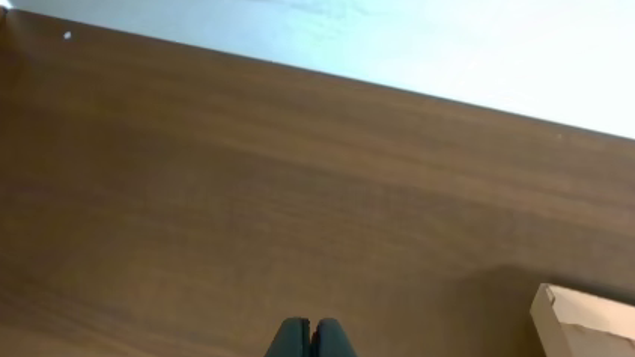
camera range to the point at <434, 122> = 26.6 inches
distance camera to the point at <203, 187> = 24.4 inches
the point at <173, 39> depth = 28.3 inches
